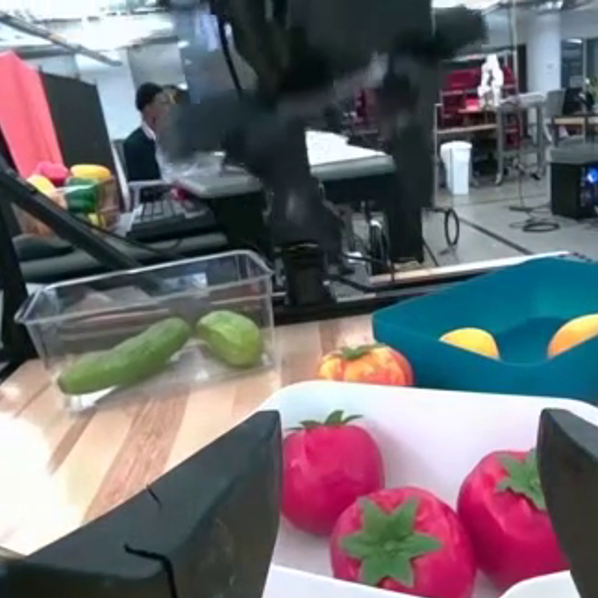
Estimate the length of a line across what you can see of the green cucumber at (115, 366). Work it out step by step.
Physical size ≈ 13.0 cm
Endpoints: (61, 391), (189, 333)
Size in pixels = √((189 - 61)² + (391 - 333)²) = 141 px
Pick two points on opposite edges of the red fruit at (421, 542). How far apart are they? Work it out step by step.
Physical size ≈ 6.5 cm
Endpoints: (336, 525), (473, 553)
Size in pixels = √((473 - 336)² + (553 - 525)²) = 140 px
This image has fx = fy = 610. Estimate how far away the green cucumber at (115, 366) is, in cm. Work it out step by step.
Distance = focal length · physical size / size in pixels = 610 · 13.0 / 141 = 56.2 cm
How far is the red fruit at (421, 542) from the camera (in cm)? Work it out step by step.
Distance = focal length · physical size / size in pixels = 610 · 6.5 / 140 = 28.3 cm
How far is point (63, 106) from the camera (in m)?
2.993
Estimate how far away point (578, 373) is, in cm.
43.7
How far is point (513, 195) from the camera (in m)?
4.909
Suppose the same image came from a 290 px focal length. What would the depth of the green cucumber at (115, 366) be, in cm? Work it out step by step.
Distance = focal length · physical size / size in pixels = 290 · 13.0 / 141 = 26.7 cm
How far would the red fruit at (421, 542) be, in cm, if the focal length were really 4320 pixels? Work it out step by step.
Distance = focal length · physical size / size in pixels = 4320 · 6.5 / 140 = 200.6 cm
